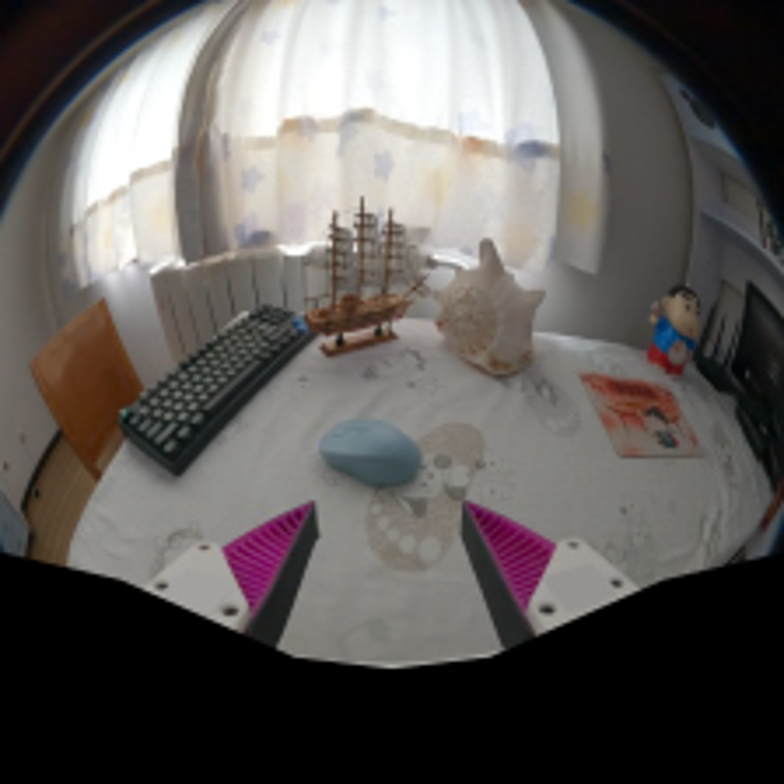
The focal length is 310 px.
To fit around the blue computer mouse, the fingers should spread 2.4 inches.
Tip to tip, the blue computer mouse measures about 3.4 inches.
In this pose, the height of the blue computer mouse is 1.3 inches.
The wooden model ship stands 7.3 inches high.
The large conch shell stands 5.7 inches high.
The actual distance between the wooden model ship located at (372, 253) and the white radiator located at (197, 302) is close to 25.5 inches.
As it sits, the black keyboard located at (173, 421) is 1.7 inches tall.
